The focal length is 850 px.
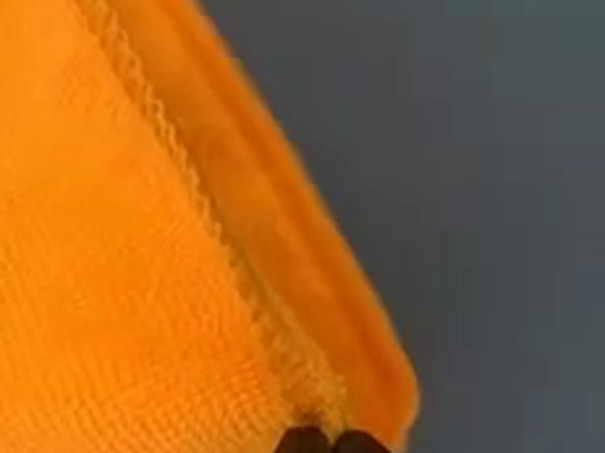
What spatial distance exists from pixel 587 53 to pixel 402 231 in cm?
4.3

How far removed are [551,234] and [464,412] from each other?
35mm

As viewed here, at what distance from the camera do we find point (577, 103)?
0.15 m

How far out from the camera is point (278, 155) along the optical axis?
0.15m

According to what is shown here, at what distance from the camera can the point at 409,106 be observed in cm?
15.5

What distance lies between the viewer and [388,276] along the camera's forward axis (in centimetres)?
15.5

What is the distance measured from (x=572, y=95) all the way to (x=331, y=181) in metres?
0.04

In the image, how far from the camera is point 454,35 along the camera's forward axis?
0.505 ft

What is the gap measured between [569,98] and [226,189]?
61 millimetres

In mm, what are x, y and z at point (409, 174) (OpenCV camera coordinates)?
(19, -9, 155)

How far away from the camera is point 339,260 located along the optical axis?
0.15 m

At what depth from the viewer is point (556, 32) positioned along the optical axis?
0.500 ft

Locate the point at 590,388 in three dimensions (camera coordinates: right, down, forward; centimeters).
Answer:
(5.0, 2.9, 15.1)

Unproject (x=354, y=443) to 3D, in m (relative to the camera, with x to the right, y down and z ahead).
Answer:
(0.006, 0.026, 0.099)

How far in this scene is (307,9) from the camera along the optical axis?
15.6 centimetres

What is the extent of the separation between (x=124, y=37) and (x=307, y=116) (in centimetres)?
3.5

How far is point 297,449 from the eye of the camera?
9.6cm
